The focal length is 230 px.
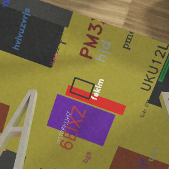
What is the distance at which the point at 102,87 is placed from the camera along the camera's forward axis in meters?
0.175

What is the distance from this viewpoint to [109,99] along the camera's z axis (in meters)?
0.177

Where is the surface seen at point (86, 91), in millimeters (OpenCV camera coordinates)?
(1, 6, 177)

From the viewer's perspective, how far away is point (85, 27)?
16.5cm

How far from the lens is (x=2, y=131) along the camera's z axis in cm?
19.0

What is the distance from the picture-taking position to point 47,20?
0.166m

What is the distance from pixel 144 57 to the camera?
0.167m

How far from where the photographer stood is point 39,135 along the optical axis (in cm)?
18.8

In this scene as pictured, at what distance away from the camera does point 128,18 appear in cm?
19.5

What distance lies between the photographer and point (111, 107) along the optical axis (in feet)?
0.584
